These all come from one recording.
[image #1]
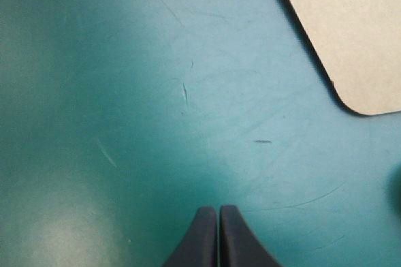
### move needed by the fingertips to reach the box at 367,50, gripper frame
right 3.3 inches, up 2.1 inches, forward 3.7 inches

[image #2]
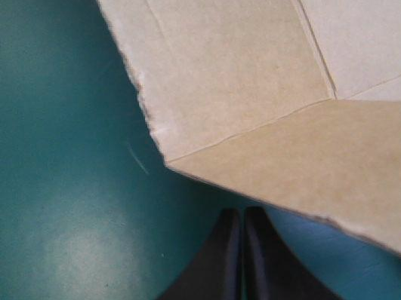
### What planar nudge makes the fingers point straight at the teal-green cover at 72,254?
left 3.2 inches, down 1.7 inches

